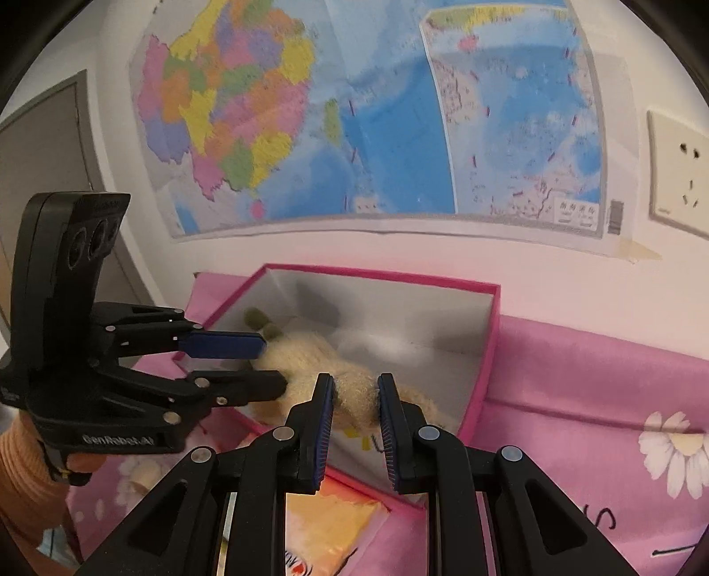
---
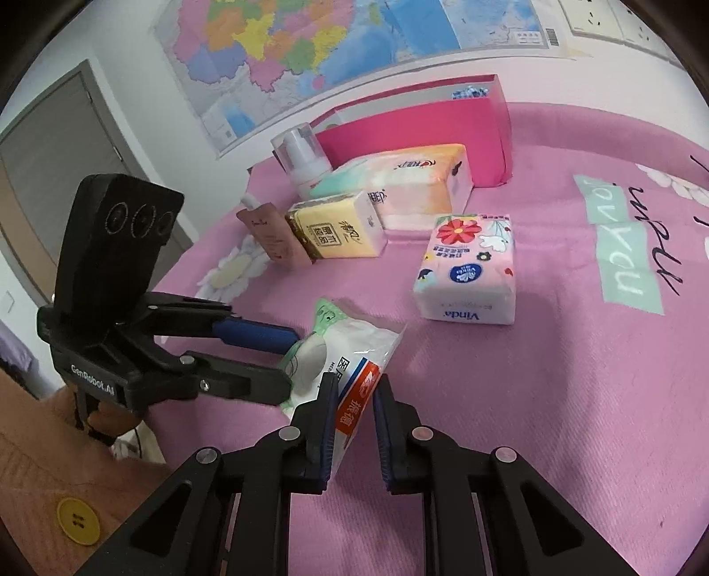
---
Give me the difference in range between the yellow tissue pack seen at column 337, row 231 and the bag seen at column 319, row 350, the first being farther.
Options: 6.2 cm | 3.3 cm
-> 6.2 cm
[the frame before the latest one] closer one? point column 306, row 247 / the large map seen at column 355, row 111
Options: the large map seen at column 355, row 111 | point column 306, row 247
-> the large map seen at column 355, row 111
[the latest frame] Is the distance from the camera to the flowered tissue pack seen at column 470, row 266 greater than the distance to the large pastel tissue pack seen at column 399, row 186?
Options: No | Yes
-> No
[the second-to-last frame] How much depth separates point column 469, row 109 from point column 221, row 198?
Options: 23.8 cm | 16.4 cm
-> 23.8 cm
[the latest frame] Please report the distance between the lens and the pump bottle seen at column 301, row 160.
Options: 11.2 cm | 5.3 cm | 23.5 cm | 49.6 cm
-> 23.5 cm
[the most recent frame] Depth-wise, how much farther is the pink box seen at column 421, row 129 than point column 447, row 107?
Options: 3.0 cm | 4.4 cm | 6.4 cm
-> 3.0 cm
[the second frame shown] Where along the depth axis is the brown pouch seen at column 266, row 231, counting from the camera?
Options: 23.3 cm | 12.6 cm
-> 23.3 cm
